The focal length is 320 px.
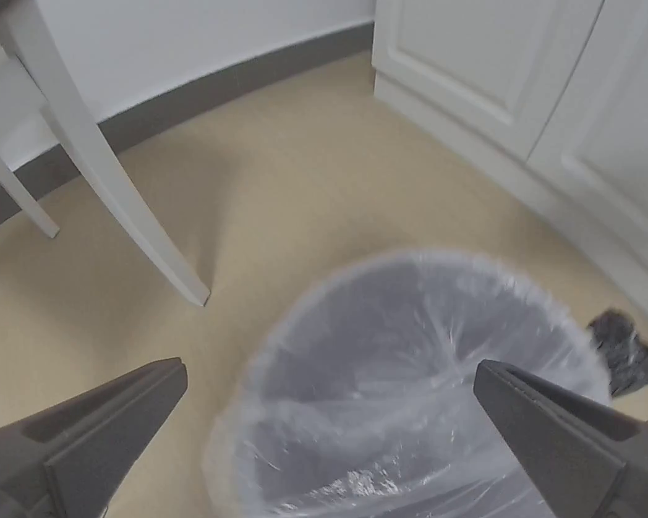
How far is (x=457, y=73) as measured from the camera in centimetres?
47.1

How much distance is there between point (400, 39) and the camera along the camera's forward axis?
51.9 cm

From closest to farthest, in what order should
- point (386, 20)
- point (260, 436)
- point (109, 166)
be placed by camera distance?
point (260, 436) → point (109, 166) → point (386, 20)

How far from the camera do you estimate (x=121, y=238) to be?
512 mm

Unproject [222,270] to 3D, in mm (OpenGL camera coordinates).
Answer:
(-155, -20, -483)

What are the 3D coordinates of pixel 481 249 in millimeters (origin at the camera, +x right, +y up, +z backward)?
(257, 10, -492)

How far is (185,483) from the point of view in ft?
1.109

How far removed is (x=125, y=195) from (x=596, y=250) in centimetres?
68.0

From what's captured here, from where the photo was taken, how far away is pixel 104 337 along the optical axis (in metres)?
0.425

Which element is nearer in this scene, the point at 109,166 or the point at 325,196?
the point at 109,166

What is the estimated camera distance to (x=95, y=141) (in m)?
0.202

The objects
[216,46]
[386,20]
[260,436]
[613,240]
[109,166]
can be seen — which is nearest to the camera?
[260,436]

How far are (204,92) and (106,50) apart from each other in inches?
9.43

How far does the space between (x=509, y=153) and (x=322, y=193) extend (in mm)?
344

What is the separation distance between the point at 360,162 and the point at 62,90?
0.506 metres

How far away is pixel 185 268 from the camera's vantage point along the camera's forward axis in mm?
380

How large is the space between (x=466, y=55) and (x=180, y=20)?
1.798 ft

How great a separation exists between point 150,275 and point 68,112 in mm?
346

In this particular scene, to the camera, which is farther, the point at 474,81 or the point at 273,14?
the point at 273,14

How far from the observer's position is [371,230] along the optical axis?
51.5 cm

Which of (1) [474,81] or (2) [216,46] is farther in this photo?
(2) [216,46]

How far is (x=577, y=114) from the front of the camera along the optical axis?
0.343 metres

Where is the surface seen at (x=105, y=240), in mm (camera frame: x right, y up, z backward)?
(-394, 23, -509)
